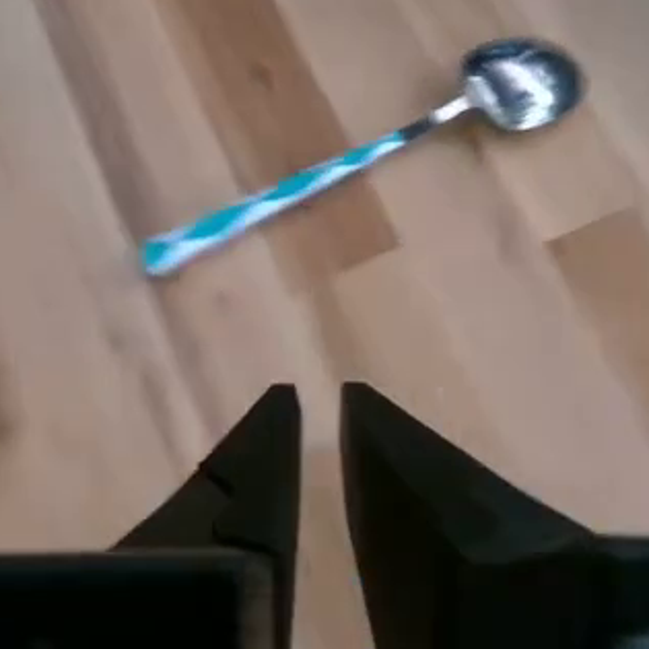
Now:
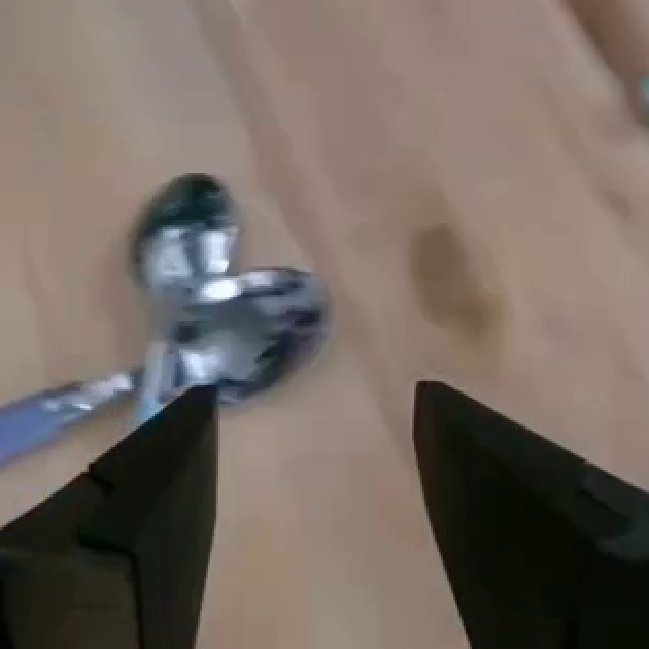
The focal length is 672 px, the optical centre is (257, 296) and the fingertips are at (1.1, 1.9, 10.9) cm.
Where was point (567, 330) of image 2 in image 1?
[63, 444]
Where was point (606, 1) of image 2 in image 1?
[132, 174]
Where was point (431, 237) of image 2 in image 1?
out of view
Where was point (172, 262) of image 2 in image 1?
out of view
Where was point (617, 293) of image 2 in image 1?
[104, 413]
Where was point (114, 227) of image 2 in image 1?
out of view
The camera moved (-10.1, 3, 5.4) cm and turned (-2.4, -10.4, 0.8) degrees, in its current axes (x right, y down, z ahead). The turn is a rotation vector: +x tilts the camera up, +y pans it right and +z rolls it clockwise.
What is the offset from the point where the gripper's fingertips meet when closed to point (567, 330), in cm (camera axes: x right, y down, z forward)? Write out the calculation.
In image 1: (63, 444)
Lens distortion: small
With the camera's turn undone = (63, 444) rotated by (2.4, 10.4, -0.8) degrees = (193, 412)
Parallax in x = 193 − 567 = -374 px
Pixels from centre = 193 − 257 = -64 px
Depth = (focal length × move right − pixels from centre × move ahead) / parallax = (672 × (-10.1) − (-64) × 5.4) / (-374) = (-6787.2 − (-345.6)) / (-374) = -6441.6 / (-374) = 17.2 cm
Right of the camera = (x − centre x) × depth / focal length = (567 − 257) × 17.2 / 672 = 7.9 cm
Down from the camera = (y − centre y) × depth / focal length = (330 − 296) × 17.2 / 672 = 0.9 cm
Offset = (right, down, depth) − fingertips = (7.9, 0.9, 17.2) − (1.1, 1.9, 10.9) = (6.8, -1.0, 6.3) cm
Between the fingers? no
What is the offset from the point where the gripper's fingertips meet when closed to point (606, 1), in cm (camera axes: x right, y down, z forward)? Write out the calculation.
In image 1: (132, 174)
Lens distortion: small
With the camera's turn undone = (132, 174) rotated by (2.4, 10.4, -0.8) degrees = (253, 148)
Parallax in x = 253 − 606 = -353 px
Pixels from centre = 253 − 257 = -4 px
Depth = (focal length × move right − pixels from centre × move ahead) / parallax = (672 × (-10.1) − (-4) × 5.4) / (-353) = (-6787.2 − (-21.6)) / (-353) = -6765.6 / (-353) = 19.2 cm
Right of the camera = (x − centre x) × depth / focal length = (606 − 257) × 19.2 / 672 = 10.0 cm
Down from the camera = (y − centre y) × depth / focal length = (1 − 296) × 19.2 / 672 = -8.4 cm
Offset = (right, down, depth) − fingertips = (10.0, -8.4, 19.2) − (1.1, 1.9, 10.9) = (8.9, -10.3, 8.3) cm
Between the fingers? no
